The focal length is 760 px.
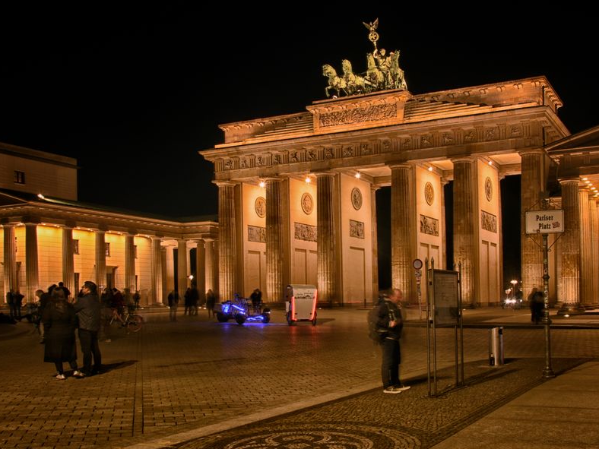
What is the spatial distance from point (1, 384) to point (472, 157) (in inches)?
1605

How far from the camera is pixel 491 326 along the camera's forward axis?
30.9 meters

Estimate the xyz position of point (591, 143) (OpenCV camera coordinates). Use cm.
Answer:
(1410, -392, 3700)

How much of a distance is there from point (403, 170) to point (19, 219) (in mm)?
29589

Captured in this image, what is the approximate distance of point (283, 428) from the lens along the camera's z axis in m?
9.70

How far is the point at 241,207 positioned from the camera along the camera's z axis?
198ft

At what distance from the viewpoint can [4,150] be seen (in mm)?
73066

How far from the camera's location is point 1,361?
18528mm

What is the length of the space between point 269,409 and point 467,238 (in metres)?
40.2

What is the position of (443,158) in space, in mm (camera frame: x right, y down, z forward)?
(9673, -4442, 51385)

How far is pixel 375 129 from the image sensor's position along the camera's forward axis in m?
53.4

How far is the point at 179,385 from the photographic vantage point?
557 inches

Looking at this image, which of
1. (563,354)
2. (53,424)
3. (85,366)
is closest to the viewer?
(53,424)

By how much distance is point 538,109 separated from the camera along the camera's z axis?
4727 centimetres

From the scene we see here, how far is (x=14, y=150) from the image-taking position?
2921 inches

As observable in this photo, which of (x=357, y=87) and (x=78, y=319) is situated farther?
(x=357, y=87)

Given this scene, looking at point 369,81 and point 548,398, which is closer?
point 548,398

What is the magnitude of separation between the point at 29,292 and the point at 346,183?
2595cm

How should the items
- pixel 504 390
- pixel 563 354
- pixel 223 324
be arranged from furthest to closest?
pixel 223 324, pixel 563 354, pixel 504 390

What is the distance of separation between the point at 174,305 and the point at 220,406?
3379cm

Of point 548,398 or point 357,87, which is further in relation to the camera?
point 357,87

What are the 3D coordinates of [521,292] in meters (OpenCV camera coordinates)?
(15.31, 4.67, 52.89)

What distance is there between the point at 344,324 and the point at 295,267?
23.8 meters
